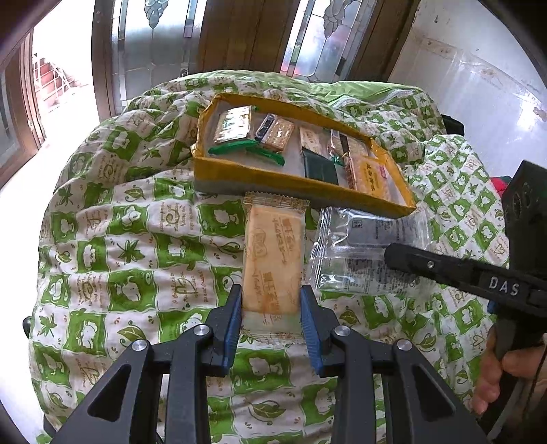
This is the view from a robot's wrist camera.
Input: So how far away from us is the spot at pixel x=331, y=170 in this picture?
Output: 26.6 centimeters or so.
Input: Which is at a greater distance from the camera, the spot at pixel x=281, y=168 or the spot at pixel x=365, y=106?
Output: The more distant is the spot at pixel x=365, y=106.
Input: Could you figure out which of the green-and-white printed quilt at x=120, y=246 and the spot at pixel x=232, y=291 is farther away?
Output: I'd go with the green-and-white printed quilt at x=120, y=246.
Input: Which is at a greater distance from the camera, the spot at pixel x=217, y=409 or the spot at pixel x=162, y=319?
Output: Probably the spot at pixel x=162, y=319.
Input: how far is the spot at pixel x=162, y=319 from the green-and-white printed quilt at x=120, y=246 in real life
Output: approx 7.6 centimeters
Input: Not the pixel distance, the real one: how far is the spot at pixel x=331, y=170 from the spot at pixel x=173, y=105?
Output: Somewhere around 23.6 centimeters.
